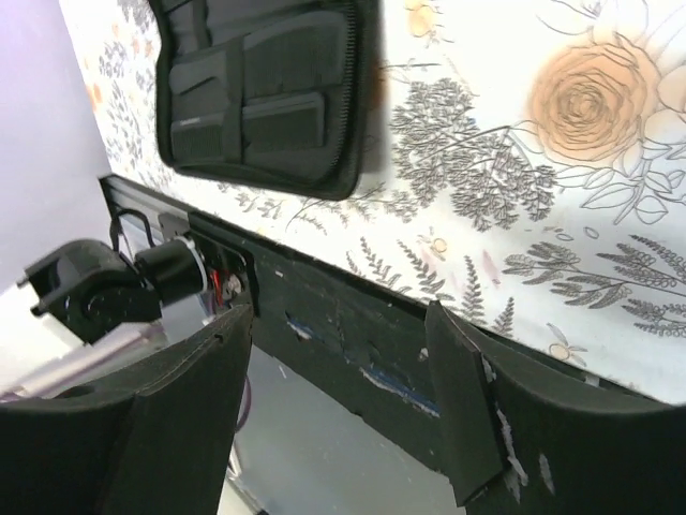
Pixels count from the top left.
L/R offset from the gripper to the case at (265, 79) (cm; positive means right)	-4.4
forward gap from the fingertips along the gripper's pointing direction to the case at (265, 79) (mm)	151
